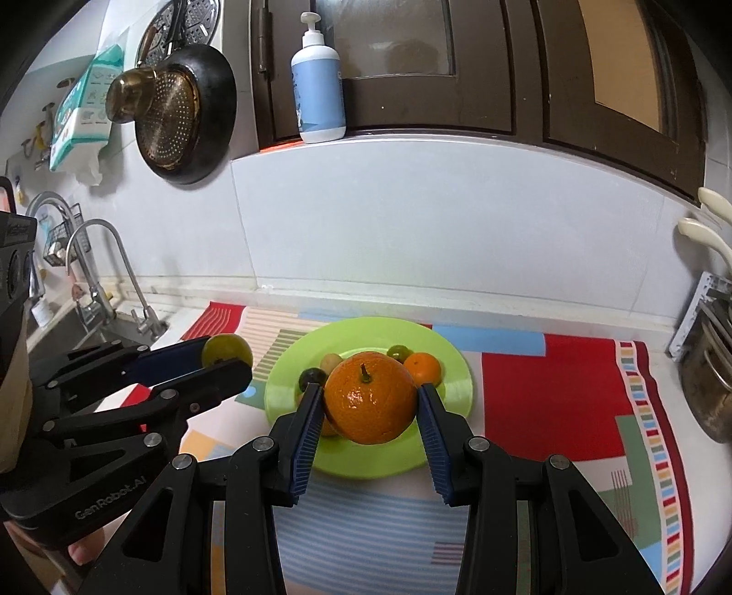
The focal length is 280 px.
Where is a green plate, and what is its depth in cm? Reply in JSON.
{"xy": [341, 457], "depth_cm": 22.3}
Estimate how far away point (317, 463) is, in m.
0.21
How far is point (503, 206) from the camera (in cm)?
27.4
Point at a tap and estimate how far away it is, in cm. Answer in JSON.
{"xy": [151, 323], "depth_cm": 40.8}
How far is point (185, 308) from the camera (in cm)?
47.5
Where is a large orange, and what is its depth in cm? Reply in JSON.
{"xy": [369, 391], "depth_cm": 10.3}
